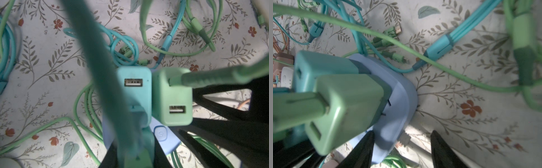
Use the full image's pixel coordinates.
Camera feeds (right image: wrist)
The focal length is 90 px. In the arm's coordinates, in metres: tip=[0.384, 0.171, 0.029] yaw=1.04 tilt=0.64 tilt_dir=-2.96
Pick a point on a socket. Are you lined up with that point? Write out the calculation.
Socket: pixel (398, 101)
Going straight down, the gripper lands at: (401, 135)
Gap right in the image ≈ 0.001 m
Gap up in the image ≈ 0.034 m
Image right, in the arm's axes = (cos(yaw), sin(yaw)) = (cos(1.04), sin(1.04)) = (0.506, 0.862)
Image up, in the arm's axes = (-sin(yaw), cos(yaw)) = (-0.862, 0.506)
Move = gap right × image right + gap up × image up = 0.001 × (0.506, 0.862) + 0.034 × (-0.862, 0.506) = (-0.029, 0.018) m
Target = tip + move = (0.384, 0.171) + (-0.029, 0.018) = (0.355, 0.189) m
Length of the move = √((-0.029)² + 0.018²) = 0.034 m
Lined up (within 0.02 m)? 0.034 ≥ 0.02, so no
